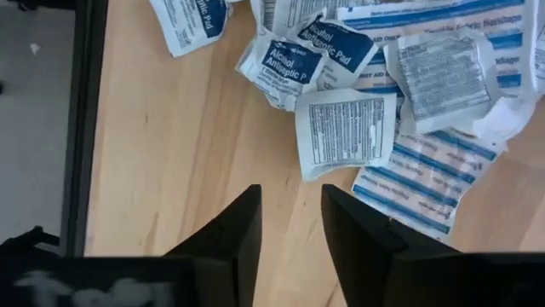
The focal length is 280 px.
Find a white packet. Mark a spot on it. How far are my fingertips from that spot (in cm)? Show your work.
Where the fingertips would meet: at (298, 200), depth ≈ 10.9 cm
White packet: at (347, 128), depth ≈ 14.8 cm
Ahead = object depth - fingertip depth = 14.8 - 10.9 = 3.9 cm
Right of the fingertips ≈ 3.0 cm
Down from the fingertips ≈ -3.2 cm
Straight-line distance = √(ahead² + right² + down²) = √(3.9² + 3.0² + (-3.2)²) = 5.9 cm
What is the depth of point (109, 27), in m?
0.168
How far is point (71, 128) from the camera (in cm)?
18.5
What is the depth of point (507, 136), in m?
0.147
